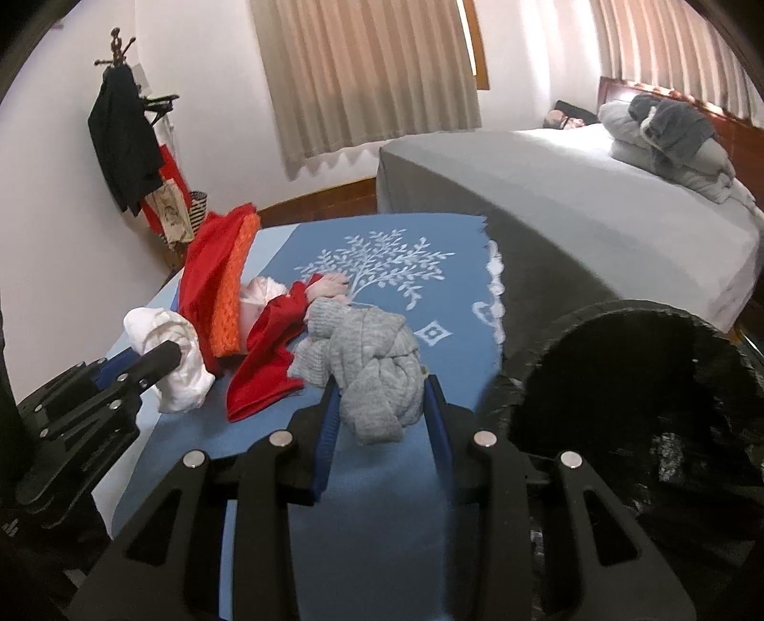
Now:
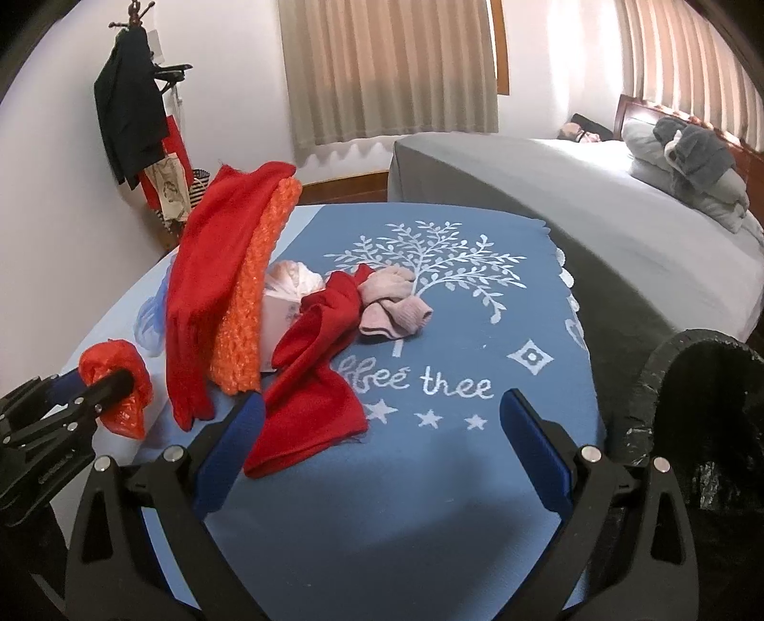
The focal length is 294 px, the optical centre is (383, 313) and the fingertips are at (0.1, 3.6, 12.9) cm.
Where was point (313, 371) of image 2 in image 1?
[273, 350]
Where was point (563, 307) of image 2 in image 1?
[480, 292]
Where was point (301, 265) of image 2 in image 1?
[269, 279]
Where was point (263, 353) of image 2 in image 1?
[242, 341]
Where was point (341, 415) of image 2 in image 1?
[287, 378]
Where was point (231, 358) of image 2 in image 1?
[218, 342]
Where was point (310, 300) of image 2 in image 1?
[269, 303]
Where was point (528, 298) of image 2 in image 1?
[445, 287]
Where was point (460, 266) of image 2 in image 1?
[394, 267]
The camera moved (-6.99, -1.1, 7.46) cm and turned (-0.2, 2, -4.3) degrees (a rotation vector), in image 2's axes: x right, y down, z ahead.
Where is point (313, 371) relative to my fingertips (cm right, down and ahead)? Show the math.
Match in image 1: (273, 350)
Lens distortion: too large to triangulate
Estimated depth ~ 18.2 cm
Right of the camera ~ -4.5 cm
Down from the camera ~ 3.7 cm
From the fingertips = (right, down, depth) - fingertips = (-4.5, 3.7, 18.2) - (0.1, 3.6, 12.9) = (-4.6, 0.1, 5.3) cm
Between the fingers? no
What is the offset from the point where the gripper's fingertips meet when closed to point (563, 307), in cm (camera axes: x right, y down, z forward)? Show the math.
Match in image 1: (480, 292)
Lens distortion: too large to triangulate
Estimated depth ~ 22.4 cm
Right of the camera ~ 15.9 cm
Down from the camera ~ -0.6 cm
From the fingertips = (right, down, depth) - fingertips = (15.9, -0.6, 22.4) - (0.1, 3.6, 12.9) = (15.8, -4.2, 9.5) cm
Between the fingers? no
